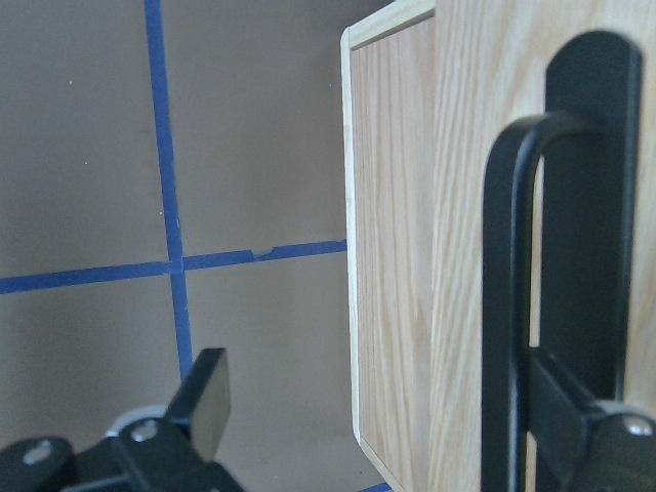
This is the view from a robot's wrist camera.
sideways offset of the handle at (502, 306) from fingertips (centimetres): right by 4
